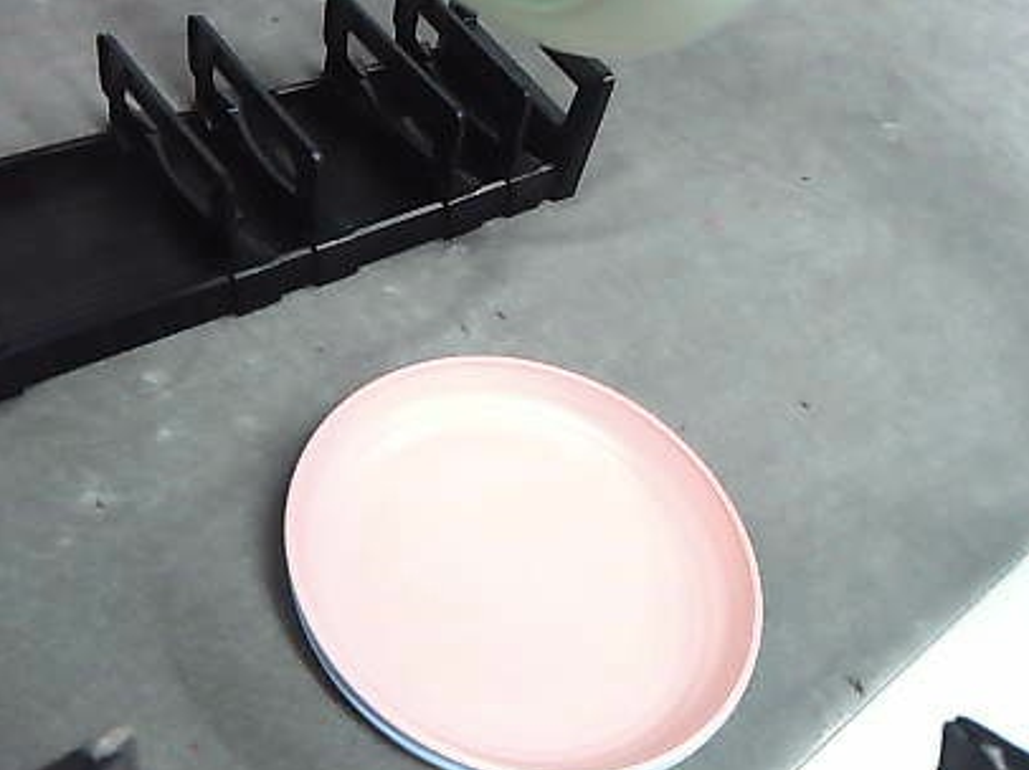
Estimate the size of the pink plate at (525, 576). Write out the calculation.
True span ≈ 19.9 cm
Opposite edges: (347, 401), (694, 748)
Span in the image = sqrt((694 - 347)^2 + (748 - 401)^2) = 491 px
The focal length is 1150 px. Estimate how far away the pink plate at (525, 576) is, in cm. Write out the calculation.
Depth = focal length * true span / span in the image = 1150 * 19.9 / 491 = 46.6 cm
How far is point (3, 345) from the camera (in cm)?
46.6
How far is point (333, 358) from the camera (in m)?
0.539
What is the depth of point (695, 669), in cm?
47.6
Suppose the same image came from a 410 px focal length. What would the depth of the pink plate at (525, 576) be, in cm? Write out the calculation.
Depth = focal length * true span / span in the image = 410 * 19.9 / 491 = 16.6 cm
